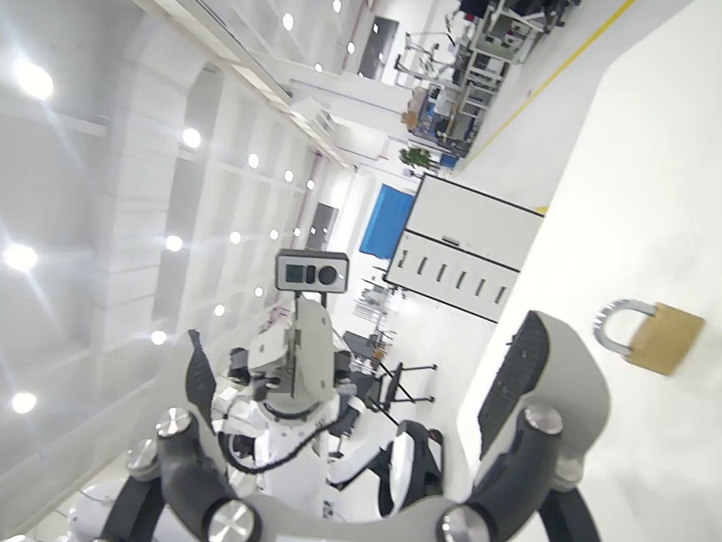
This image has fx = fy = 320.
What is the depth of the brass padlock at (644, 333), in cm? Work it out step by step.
Real size ~ 4.4 cm
Opposite edges: (633, 365), (656, 303)
Size in the image = sqrt((656 - 633)**2 + (365 - 303)**2) = 66 px
Depth = focal length * real size / size in the image = 320 * 4.4 / 66 = 21.3 cm
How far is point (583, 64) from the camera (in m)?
2.314
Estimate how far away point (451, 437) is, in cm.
269.9
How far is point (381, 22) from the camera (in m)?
5.550
